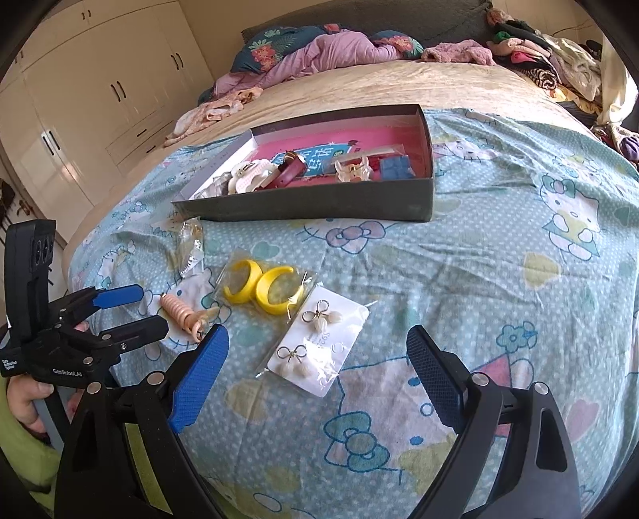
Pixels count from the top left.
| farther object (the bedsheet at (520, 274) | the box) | The box. |
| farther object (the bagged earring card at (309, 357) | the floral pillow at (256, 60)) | The floral pillow. |
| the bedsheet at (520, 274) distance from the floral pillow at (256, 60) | 155.3 cm. |
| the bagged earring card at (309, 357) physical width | 4.0 cm. |
